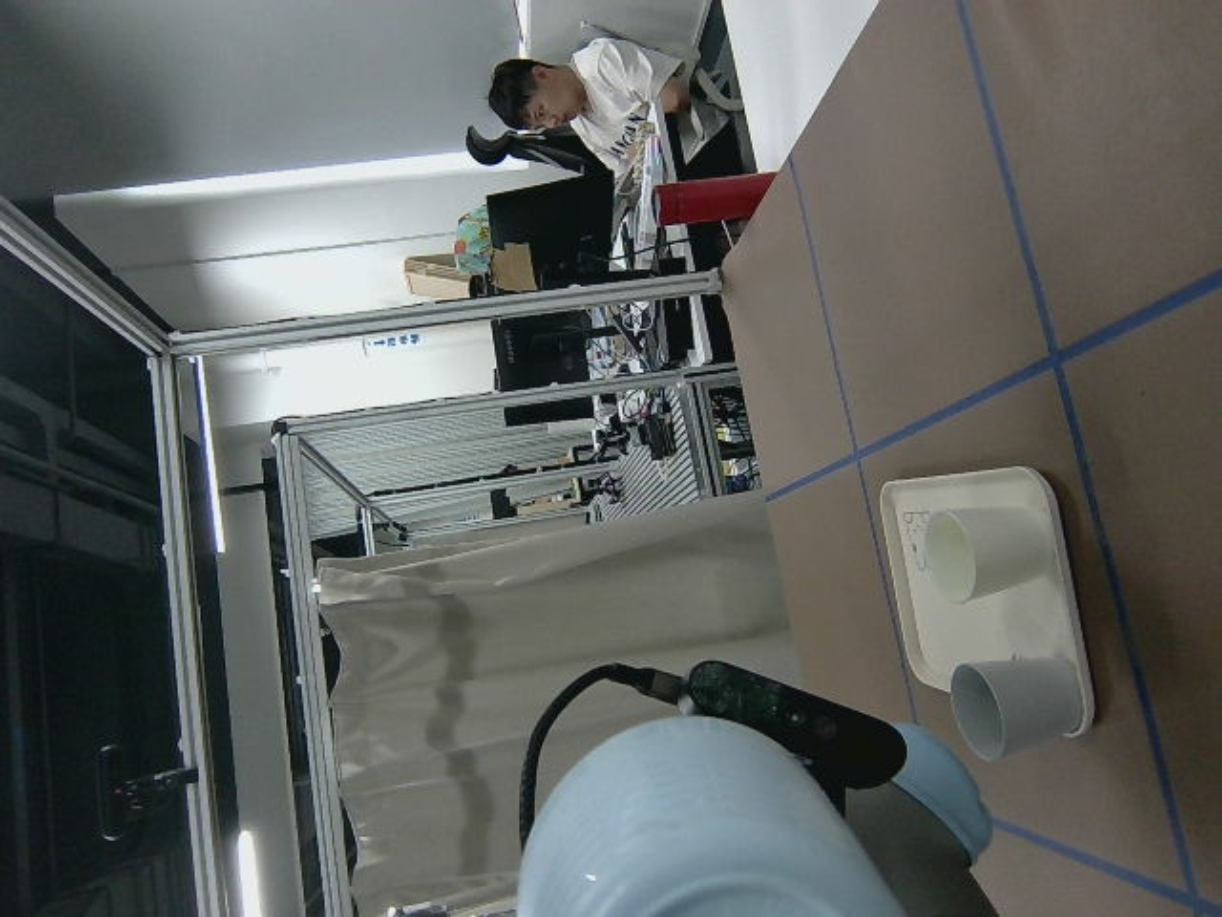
Operator: With the gripper opened to 100 millimetres, will the cup located at 1012,705 fit between the fingers?
Robot: yes
